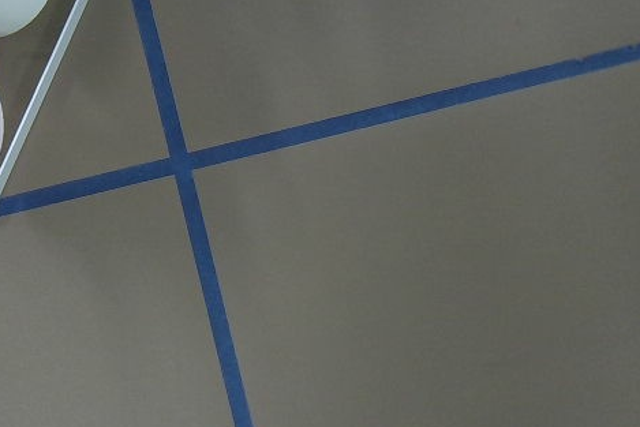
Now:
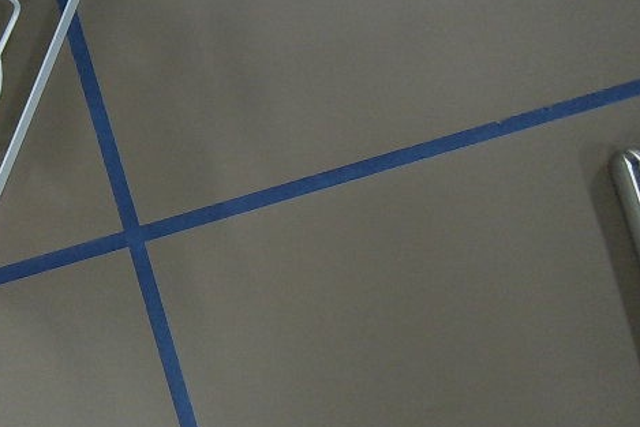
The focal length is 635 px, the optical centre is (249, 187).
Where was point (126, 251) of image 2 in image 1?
[171, 179]
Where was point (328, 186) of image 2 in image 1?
[392, 119]
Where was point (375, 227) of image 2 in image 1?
[441, 166]
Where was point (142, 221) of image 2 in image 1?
[190, 148]
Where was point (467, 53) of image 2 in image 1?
out of view
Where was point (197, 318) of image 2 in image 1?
[244, 255]
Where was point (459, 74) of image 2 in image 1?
[539, 5]
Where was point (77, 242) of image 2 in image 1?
[118, 166]
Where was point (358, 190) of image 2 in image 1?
[424, 125]
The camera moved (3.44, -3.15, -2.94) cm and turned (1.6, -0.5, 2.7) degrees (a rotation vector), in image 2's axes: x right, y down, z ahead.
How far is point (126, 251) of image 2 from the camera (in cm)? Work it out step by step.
In image 1: (171, 179)
Lens distortion: small
With the camera's turn undone = (171, 179) rotated by (-1.6, 0.5, -2.7) degrees = (177, 200)
Parallax in x = 177 - 126 = 51 px
Pixels from centre = 177 - 249 = -72 px
Depth = (focal length × move right - pixels from centre × move ahead) / parallax = (635 × 3.44 - (-72) × (-2.94)) / 51 = (2184.4 - 211.68) / 51 = 1972.72 / 51 = 38.7 cm
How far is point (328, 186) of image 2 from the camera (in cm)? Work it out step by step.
In image 1: (392, 119)
Lens distortion: small
With the camera's turn undone = (392, 119) rotated by (-1.6, 0.5, -2.7) degrees = (394, 130)
Parallax in x = 394 - 328 = 66 px
Pixels from centre = 394 - 249 = 145 px
Depth = (focal length × move right - pixels from centre × move ahead) / parallax = (635 × 3.44 - 145 × (-2.94)) / 66 = (2184.4 - (-426.3)) / 66 = 2610.7 / 66 = 39.6 cm
